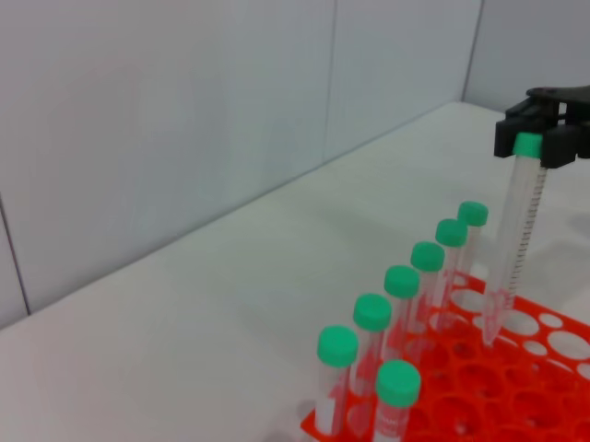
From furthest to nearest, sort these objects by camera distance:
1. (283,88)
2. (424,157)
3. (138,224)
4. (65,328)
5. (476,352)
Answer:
(424,157) → (283,88) → (138,224) → (65,328) → (476,352)

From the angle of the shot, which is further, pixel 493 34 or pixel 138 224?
pixel 493 34

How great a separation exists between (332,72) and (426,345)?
380mm

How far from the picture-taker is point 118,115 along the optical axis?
0.463 metres

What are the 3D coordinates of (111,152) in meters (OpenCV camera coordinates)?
(-0.149, -0.059, 0.472)

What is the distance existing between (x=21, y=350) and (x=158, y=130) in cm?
21.2

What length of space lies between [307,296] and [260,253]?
0.252ft

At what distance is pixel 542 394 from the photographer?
348 millimetres

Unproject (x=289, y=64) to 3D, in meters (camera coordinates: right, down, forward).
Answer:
(0.001, -0.169, 0.600)

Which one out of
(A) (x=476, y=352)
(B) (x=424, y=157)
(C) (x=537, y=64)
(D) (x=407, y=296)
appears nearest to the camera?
(D) (x=407, y=296)

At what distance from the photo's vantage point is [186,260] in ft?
1.773

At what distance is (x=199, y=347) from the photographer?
0.444 meters

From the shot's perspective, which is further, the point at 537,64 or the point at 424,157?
the point at 537,64

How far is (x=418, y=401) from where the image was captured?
0.342m

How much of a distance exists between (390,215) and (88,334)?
0.342 meters

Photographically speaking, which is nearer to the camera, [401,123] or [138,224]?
[138,224]

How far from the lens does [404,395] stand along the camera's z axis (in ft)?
0.870

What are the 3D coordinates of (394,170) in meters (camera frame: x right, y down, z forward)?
(0.136, -0.068, 0.725)

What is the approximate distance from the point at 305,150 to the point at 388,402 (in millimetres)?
451

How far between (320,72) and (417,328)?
358mm

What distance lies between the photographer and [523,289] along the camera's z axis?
1.735ft

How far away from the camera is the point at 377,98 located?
0.765 metres

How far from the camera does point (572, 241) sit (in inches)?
23.76
